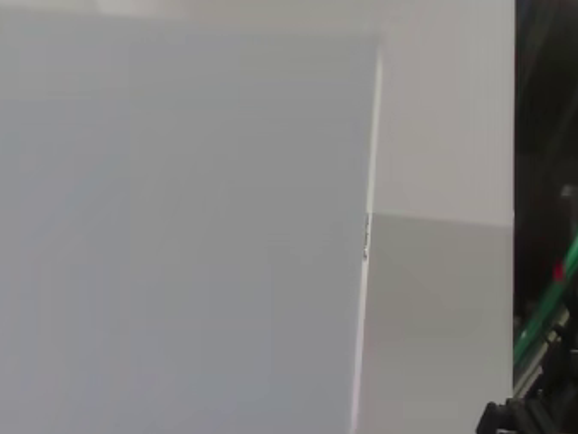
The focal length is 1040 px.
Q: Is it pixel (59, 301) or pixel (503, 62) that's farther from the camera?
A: pixel (503, 62)
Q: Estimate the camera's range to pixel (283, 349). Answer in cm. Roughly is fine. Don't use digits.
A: eighty-six centimetres
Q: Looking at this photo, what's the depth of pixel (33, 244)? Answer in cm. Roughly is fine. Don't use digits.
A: ninety-one centimetres
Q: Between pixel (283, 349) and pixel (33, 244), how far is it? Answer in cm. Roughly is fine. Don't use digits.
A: twenty-four centimetres
